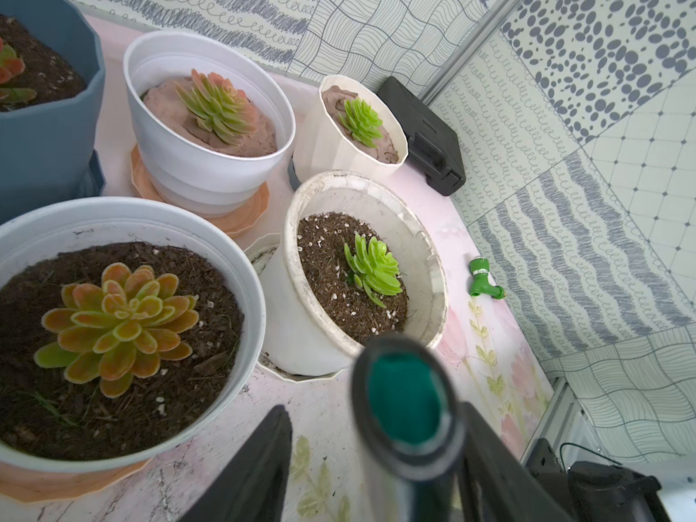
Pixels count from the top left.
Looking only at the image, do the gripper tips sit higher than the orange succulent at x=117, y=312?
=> No.
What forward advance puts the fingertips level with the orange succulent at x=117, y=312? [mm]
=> About 54 millimetres, forward only.
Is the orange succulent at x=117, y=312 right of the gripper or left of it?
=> It's left for the orange succulent at x=117, y=312.
